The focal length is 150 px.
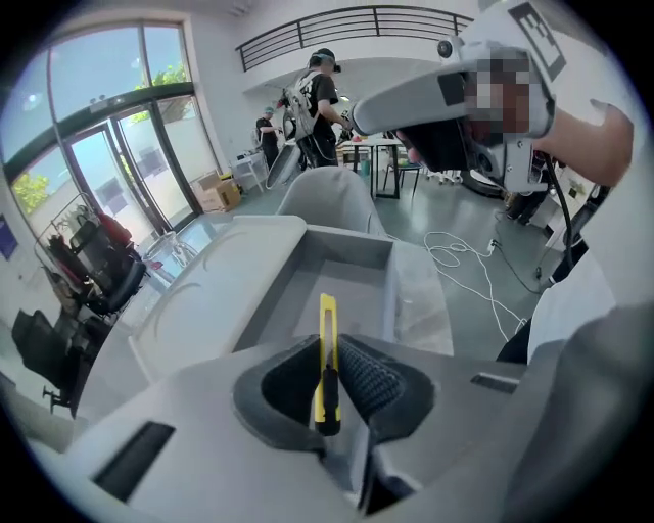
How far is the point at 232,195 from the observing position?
244.8 centimetres

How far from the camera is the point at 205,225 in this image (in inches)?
86.31

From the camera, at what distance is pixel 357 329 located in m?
0.167

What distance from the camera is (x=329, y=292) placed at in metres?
0.205

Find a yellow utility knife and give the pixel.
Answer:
(327, 316)

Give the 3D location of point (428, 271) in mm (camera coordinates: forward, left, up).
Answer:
(215, -158, -15)

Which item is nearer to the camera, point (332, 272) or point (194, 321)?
point (194, 321)

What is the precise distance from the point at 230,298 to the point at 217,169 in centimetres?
408.5

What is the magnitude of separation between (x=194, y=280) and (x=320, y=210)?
0.464 metres

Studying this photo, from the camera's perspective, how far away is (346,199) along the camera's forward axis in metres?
0.489

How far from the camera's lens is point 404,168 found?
1.670m

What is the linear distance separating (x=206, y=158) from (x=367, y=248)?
4027 mm

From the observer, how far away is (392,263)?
0.170 metres

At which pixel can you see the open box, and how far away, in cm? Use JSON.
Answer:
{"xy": [352, 246], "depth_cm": 21.3}

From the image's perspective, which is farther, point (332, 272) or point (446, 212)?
point (446, 212)

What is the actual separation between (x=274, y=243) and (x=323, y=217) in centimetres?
40.4

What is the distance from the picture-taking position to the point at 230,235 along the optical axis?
0.219 metres

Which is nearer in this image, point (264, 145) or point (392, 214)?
point (392, 214)

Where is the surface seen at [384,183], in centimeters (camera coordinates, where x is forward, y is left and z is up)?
(228.5, -94.9, 128.5)
